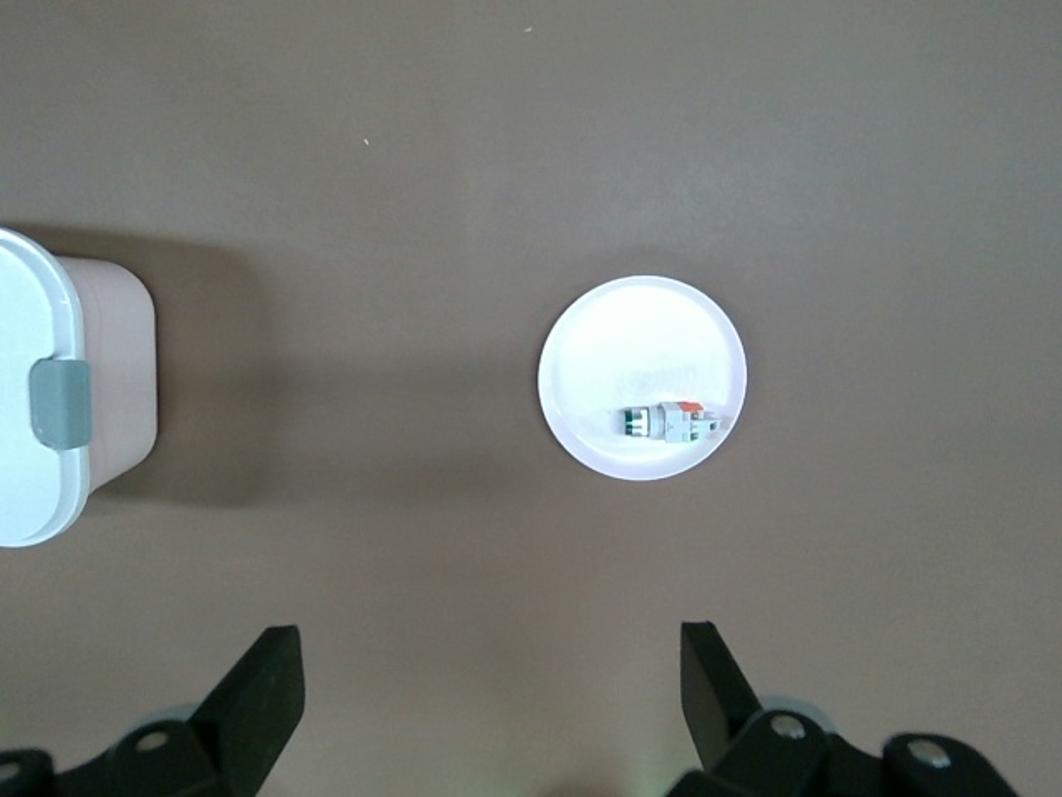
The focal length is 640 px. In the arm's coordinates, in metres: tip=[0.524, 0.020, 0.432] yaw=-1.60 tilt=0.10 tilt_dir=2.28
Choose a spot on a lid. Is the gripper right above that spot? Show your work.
Lid: pixel (45, 407)
Where the gripper would land: (553, 380)
Offset right in the image ≈ -0.354 m
Offset up in the image ≈ 0.005 m (measured parallel to the ground, though from here the point appears below the landing spot)
Image right, in the arm's axes = (cos(yaw), sin(yaw)) = (cos(-1.60), sin(-1.60)) = (-0.029, -1.000)
Image up, in the arm's axes = (-sin(yaw), cos(yaw)) = (1.000, -0.029)
Move = offset right × image right + offset up × image up = -0.354 × (-0.029, -1.000) + 0.005 × (1.000, -0.029) = (0.015, 0.354) m
New position = tip + move = (0.524, 0.020) + (0.015, 0.354) = (0.539, 0.374) m
Distance to move = √(0.015² + 0.354²) = 0.354 m
Lined up (within 0.02 m)? 0.354 ≥ 0.02, so no
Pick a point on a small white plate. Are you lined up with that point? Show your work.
Small white plate: pixel (643, 341)
Where the gripper would land: (553, 380)
Offset right in the image ≈ 0.081 m
Offset up in the image ≈ 0.034 m
Image right, in the arm's axes = (cos(yaw), sin(yaw)) = (cos(-1.60), sin(-1.60)) = (-0.029, -1.000)
Image up, in the arm's axes = (-sin(yaw), cos(yaw)) = (1.000, -0.029)
Move = offset right × image right + offset up × image up = 0.081 × (-0.029, -1.000) + 0.034 × (1.000, -0.029) = (0.032, -0.082) m
New position = tip + move = (0.524, 0.020) + (0.032, -0.082) = (0.556, -0.062) m
Distance to move = √(0.032² + (-0.082)²) = 0.088 m
Lined up (within 0.02 m)? 0.088 ≥ 0.02, so no
